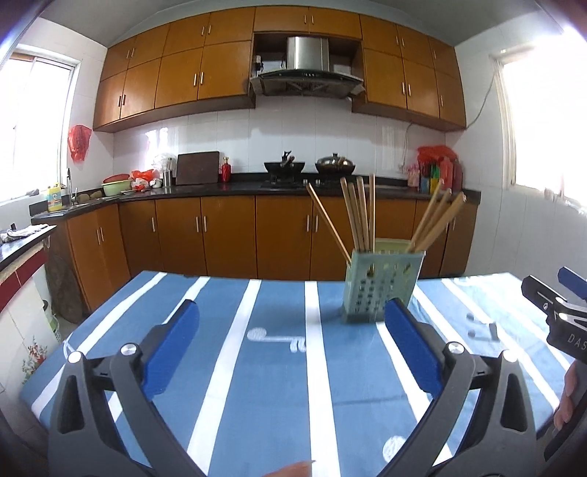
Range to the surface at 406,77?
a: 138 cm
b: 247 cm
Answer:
a
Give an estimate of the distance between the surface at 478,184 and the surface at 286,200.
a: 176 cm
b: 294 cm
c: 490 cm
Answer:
a
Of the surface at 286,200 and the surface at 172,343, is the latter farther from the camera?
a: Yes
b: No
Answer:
b
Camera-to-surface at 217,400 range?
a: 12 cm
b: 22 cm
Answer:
b
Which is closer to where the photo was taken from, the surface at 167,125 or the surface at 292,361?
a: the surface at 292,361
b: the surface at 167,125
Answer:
a
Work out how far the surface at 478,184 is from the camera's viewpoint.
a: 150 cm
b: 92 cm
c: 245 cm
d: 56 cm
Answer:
a
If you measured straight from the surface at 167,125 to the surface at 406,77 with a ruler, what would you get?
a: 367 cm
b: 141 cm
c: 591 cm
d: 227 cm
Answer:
d
